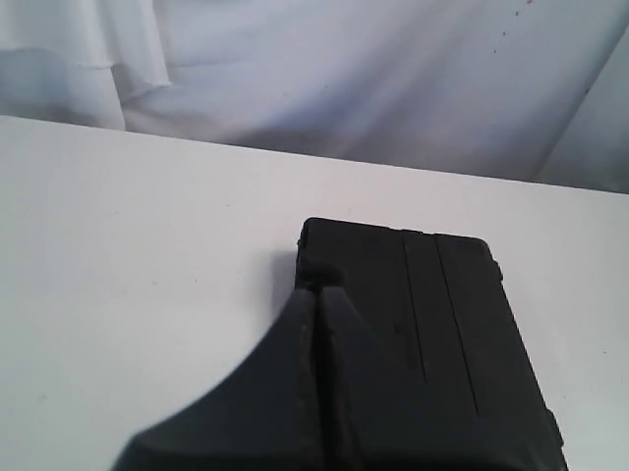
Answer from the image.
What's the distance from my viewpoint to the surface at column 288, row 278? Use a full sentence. Measured from the camera, the surface at column 288, row 278 is 21.5 inches away.
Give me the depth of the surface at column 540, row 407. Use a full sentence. The depth of the surface at column 540, row 407 is 15.1 inches.
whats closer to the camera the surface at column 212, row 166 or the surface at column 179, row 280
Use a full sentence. Looking at the surface at column 212, row 166 and the surface at column 179, row 280, the camera sits closer to the surface at column 179, row 280.
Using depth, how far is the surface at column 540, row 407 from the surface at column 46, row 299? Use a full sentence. The distance from the surface at column 540, row 407 to the surface at column 46, row 299 is 18.2 inches.
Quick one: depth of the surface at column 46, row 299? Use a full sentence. In camera coordinates, the surface at column 46, row 299 has a depth of 19.3 inches.
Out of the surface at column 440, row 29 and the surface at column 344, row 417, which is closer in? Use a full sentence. Comparing how far the surface at column 440, row 29 and the surface at column 344, row 417 are from the camera, the nearer is the surface at column 344, row 417.
